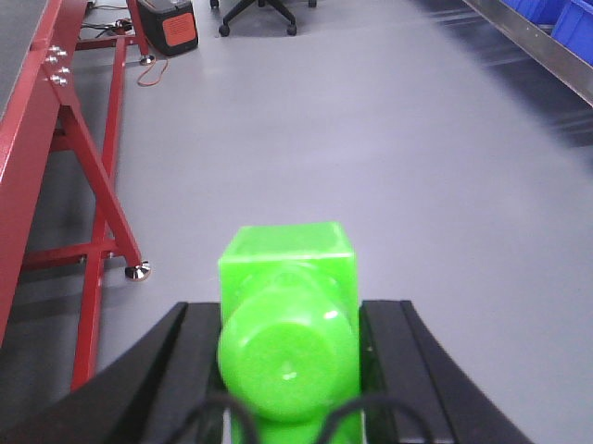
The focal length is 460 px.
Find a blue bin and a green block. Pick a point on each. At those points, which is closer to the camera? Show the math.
Blue bin: at (573, 30), depth: about 162.3 cm
Green block: at (289, 295), depth: about 9.2 cm
Comparison: 9.2 < 162.3
Answer: green block
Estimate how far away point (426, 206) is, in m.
1.627
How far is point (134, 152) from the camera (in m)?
1.873
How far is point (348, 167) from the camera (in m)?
1.777
